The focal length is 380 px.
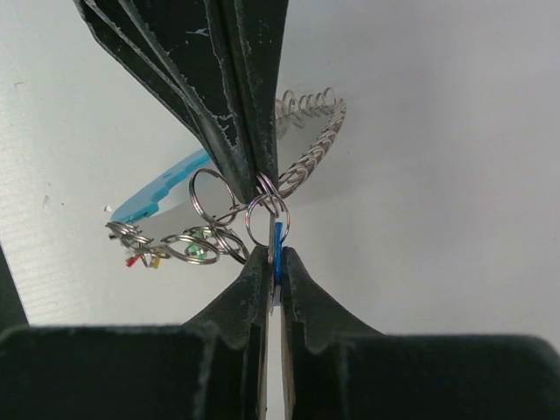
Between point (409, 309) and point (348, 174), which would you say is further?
point (409, 309)

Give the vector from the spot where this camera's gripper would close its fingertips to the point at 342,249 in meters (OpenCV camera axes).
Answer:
(0.056, 0.017, 0.175)

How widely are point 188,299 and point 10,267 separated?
12.1 cm

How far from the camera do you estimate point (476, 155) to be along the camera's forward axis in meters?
0.357

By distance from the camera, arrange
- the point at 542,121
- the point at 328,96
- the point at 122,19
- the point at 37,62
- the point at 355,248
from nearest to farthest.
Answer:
the point at 122,19 → the point at 37,62 → the point at 328,96 → the point at 355,248 → the point at 542,121

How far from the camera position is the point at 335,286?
0.327 meters

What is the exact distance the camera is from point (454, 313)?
37.1cm

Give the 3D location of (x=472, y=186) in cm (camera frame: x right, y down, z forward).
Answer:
(18.6, -2.2, 36.0)

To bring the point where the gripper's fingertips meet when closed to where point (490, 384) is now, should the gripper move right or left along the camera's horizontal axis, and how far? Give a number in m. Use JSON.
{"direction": "right", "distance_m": 0.019}

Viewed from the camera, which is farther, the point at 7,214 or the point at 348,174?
the point at 348,174

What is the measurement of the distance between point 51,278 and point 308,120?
22.1 cm

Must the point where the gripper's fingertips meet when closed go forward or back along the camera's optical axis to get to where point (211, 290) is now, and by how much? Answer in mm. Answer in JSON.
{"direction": "forward", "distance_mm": 145}

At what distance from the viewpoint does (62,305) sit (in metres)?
0.264

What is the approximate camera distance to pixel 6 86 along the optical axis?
0.781 feet

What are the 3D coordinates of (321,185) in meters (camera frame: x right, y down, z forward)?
(0.034, -0.020, 0.311)

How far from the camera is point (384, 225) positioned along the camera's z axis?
33.5cm

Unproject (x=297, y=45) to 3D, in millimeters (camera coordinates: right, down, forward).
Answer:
(13, -127, 292)

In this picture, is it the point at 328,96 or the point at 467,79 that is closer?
the point at 328,96

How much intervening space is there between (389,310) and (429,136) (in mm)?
163

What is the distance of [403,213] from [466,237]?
79mm

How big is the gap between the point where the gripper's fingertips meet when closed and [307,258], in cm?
16.9

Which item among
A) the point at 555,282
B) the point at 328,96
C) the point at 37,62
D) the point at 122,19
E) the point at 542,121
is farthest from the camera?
the point at 555,282

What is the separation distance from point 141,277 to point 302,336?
0.238m

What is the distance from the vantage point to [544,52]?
1.208 ft

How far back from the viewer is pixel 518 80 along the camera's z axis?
36.2 cm

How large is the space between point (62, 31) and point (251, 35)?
0.705 ft

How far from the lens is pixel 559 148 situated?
15.32 inches
